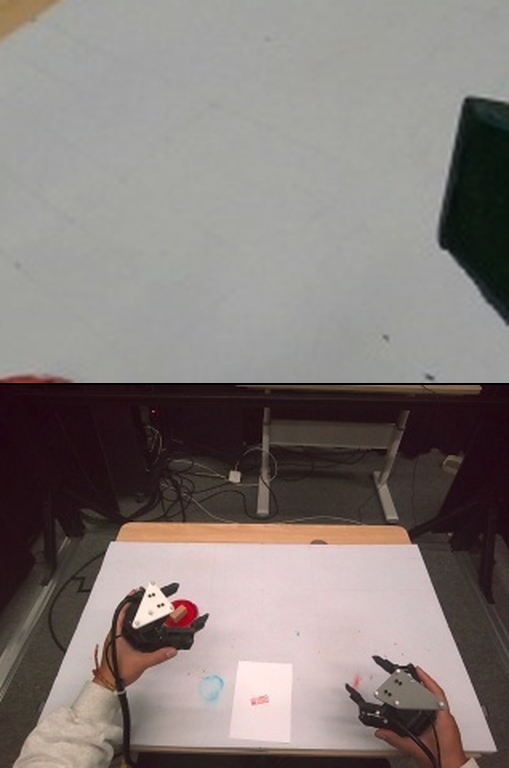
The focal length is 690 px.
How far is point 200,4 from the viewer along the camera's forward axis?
387mm

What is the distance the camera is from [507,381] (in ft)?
0.729

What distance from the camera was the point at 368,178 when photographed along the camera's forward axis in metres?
0.285

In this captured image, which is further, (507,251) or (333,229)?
(333,229)

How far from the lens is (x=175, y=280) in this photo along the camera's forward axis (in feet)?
0.855

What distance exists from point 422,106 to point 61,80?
181 millimetres

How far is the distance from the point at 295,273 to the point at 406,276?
0.126ft

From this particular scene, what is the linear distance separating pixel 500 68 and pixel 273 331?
0.164m

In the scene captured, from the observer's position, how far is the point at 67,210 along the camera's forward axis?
0.291 meters

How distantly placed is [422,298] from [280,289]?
0.048 metres

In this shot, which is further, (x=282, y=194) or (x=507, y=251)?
(x=282, y=194)

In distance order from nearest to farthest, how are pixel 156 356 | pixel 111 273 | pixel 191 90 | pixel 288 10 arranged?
1. pixel 156 356
2. pixel 111 273
3. pixel 191 90
4. pixel 288 10

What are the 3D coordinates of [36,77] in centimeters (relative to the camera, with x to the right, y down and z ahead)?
(-11.9, -6.2, 36.1)

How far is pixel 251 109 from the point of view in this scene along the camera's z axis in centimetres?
32.2

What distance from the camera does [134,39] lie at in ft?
1.226

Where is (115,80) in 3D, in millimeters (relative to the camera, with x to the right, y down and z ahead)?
(-73, -57, 349)

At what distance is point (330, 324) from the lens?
0.241 metres

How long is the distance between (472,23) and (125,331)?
8.74 inches

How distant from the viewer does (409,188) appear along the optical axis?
0.279m

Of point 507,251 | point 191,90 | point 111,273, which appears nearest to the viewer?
point 507,251

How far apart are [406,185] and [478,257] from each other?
0.587 feet

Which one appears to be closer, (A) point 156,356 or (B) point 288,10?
(A) point 156,356

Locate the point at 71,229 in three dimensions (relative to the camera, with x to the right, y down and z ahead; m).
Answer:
(-0.078, 0.016, 0.284)
